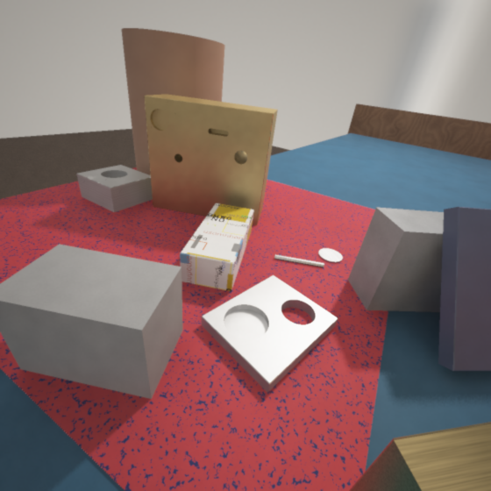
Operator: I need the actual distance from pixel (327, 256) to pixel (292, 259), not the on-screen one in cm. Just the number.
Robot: 4.1
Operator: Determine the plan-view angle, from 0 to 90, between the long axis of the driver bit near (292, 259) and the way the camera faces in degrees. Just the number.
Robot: 85
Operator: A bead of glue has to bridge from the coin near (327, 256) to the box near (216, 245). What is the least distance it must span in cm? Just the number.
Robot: 7.5
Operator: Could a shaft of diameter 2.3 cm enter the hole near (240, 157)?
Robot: no
